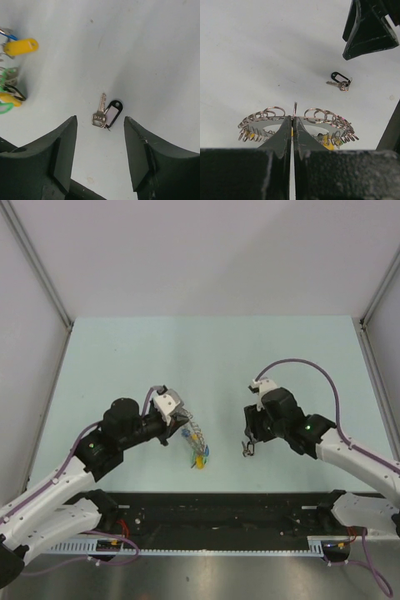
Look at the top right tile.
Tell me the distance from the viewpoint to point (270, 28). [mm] I'd say 466 millimeters.
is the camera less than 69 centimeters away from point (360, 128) Yes.
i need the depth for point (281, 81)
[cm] Looks like 40.0 centimeters.
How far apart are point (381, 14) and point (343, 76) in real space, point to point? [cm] Approximately 19.7 centimeters.
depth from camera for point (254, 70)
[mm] 413 millimeters or so.
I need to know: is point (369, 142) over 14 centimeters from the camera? Yes.
